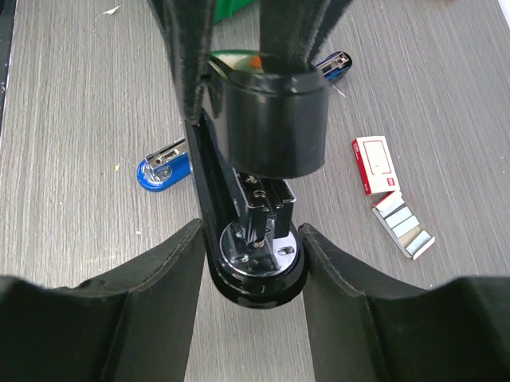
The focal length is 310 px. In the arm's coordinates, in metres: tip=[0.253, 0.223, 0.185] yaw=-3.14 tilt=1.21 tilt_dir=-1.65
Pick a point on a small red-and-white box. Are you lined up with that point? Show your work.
Small red-and-white box: at (374, 161)
Spot straight below the gripper: (250, 228)
Gap right in the image ≈ 0.176 m
Gap up in the image ≈ 0.119 m
Image right, in the arm's axes = (cos(yaw), sin(yaw)) = (cos(-3.14), sin(-3.14)) = (-1.000, -0.002)
Image up, in the arm's axes = (-sin(yaw), cos(yaw)) = (0.002, -1.000)
Move = gap right × image right + gap up × image up = 0.176 × (-1.000, -0.002) + 0.119 × (0.002, -1.000) = (-0.176, -0.119) m
New position = tip + move = (0.253, 0.223) + (-0.176, -0.119) = (0.077, 0.104) m
Distance to move = √((-0.176)² + (-0.119)²) = 0.212 m
Lined up (within 0.02 m)? 0.212 ≥ 0.02, so no
